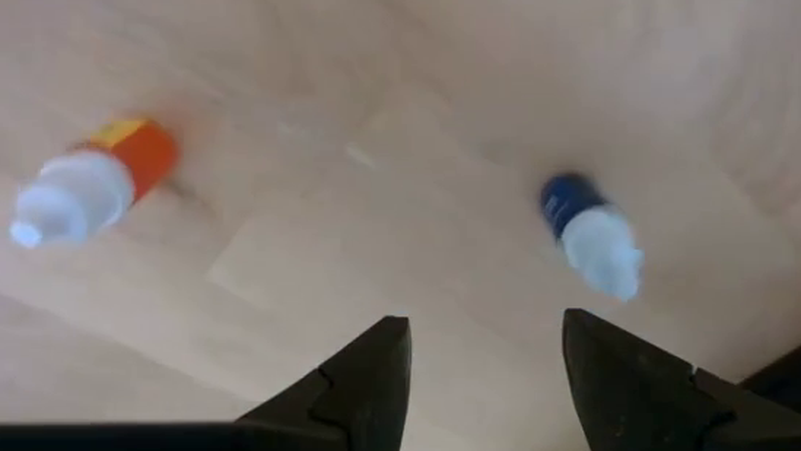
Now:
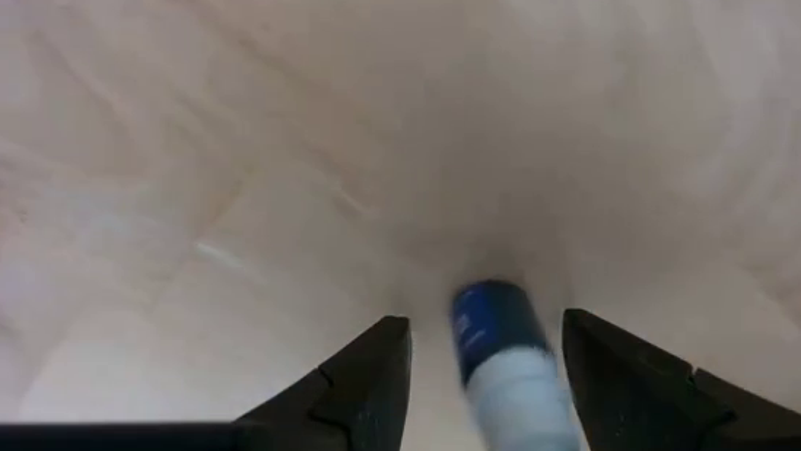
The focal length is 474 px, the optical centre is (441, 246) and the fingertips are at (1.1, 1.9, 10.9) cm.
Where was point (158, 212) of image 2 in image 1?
[317, 123]
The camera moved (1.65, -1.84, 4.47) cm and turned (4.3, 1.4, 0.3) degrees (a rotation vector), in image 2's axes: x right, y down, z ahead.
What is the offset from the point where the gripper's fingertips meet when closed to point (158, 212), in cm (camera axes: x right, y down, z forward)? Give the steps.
In image 1: (317, 123)
Lens distortion: small
Corrected for the turn = (317, 123) rotated by (-4.3, -1.4, -0.3) degrees = (306, 160)
Parallax in x = 306 − 158 = 148 px
Pixels from centre = 306 − 441 = -135 px
Depth = (focal length × move right − pixels from centre × move ahead) / parallax = (474 × 1.65 − (-135) × 4.47) / 148 = (782.1 − (-603.45)) / 148 = 1385.55 / 148 = 9.4 cm
Right of the camera = (x − centre x) × depth / focal length = (158 − 441) × 9.4 / 474 = -5.6 cm
Down from the camera = (y − centre y) × depth / focal length = (212 − 246) × 9.4 / 474 = -0.7 cm
Offset = (right, down, depth) − fingertips = (-5.6, -0.7, 9.4) − (1.1, 1.9, 10.9) = (-6.7, -2.6, -1.5) cm
Between the fingers? no
